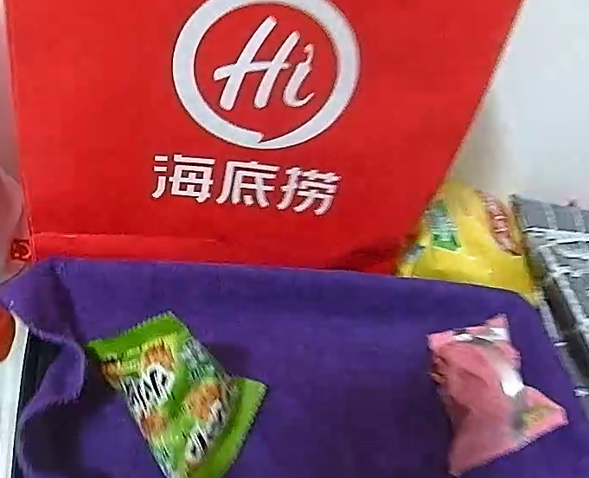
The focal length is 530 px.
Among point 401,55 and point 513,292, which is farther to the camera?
point 513,292

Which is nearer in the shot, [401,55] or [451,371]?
[401,55]

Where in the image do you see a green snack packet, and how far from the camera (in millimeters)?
(179, 406), 218 millimeters

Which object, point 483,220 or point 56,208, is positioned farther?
point 483,220

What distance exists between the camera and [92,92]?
0.724 ft

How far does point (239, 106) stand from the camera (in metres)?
0.244

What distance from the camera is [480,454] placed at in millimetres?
271

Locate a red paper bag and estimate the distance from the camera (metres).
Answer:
(244, 47), 0.225 metres

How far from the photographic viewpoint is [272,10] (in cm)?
21.6

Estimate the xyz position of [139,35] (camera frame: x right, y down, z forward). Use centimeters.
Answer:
(-5.9, -8.9, 21.0)

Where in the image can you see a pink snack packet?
[490,406]

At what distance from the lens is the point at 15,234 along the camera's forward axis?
0.985 feet

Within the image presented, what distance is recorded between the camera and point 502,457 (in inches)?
11.45

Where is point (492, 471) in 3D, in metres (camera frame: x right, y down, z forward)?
(0.126, 0.127, 0.283)

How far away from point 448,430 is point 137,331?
19.3 centimetres

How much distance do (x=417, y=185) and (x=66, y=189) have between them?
18.7 centimetres

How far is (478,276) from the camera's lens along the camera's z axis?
370 millimetres

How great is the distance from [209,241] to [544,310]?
0.266 meters

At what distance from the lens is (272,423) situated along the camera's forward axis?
26.7cm

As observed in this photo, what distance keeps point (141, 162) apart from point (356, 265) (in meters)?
0.144
